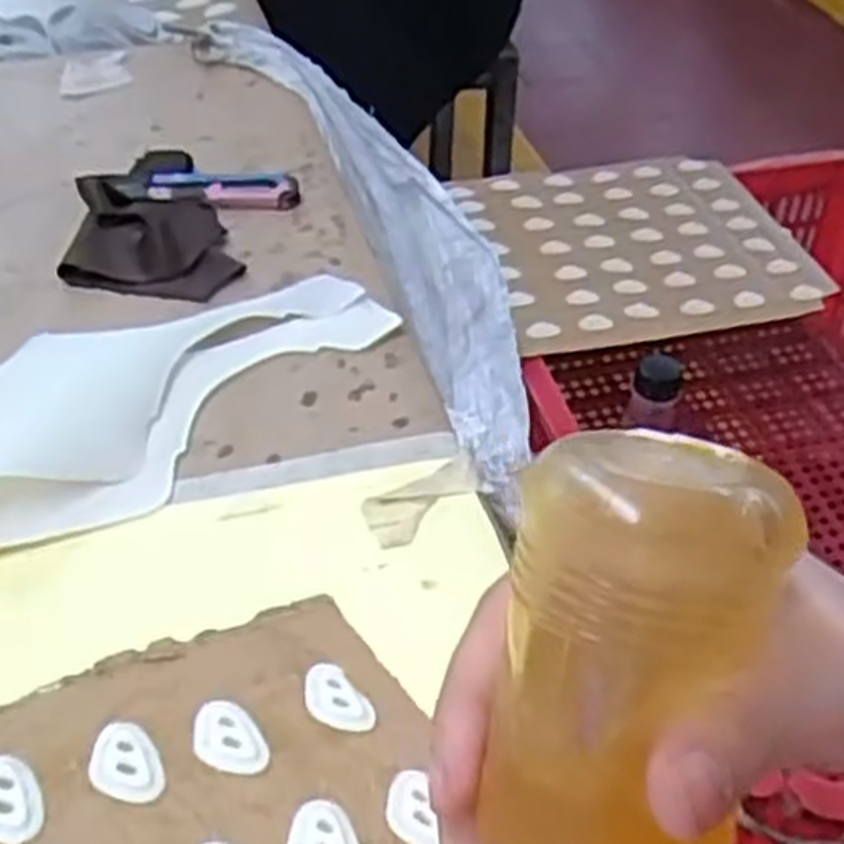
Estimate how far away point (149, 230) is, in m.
0.506
